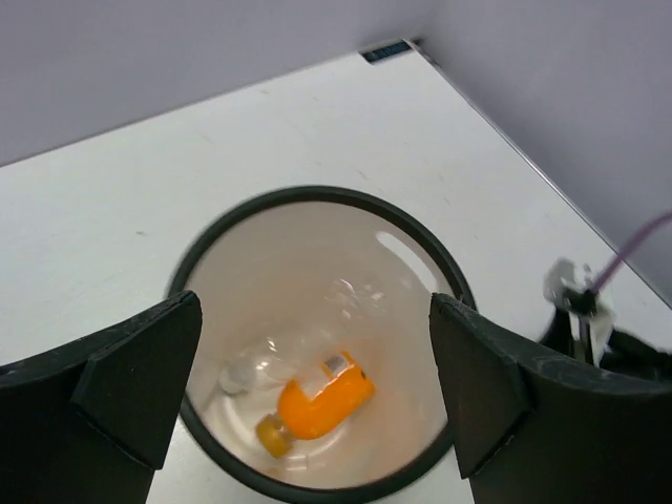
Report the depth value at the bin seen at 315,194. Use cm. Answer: 28.5
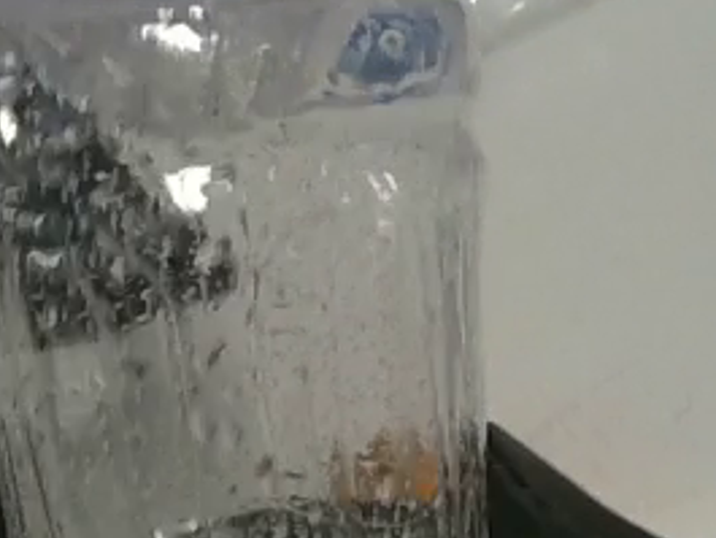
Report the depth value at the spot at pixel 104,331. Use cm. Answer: 12.7
